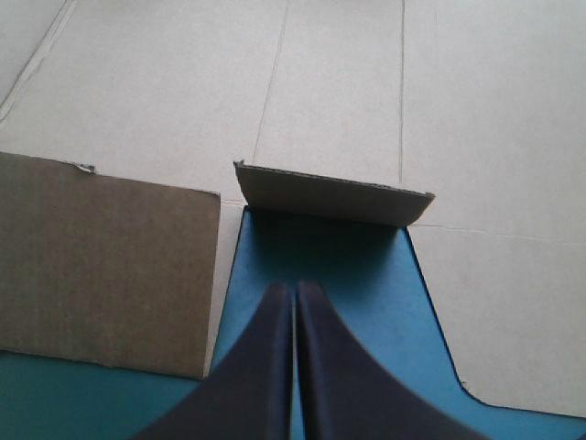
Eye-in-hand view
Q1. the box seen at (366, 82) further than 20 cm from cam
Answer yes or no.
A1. yes

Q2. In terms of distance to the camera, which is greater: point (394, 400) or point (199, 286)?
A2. point (199, 286)

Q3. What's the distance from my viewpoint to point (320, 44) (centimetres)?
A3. 36.7

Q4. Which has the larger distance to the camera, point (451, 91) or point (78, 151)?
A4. point (451, 91)

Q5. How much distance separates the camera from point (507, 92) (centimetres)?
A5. 34.9

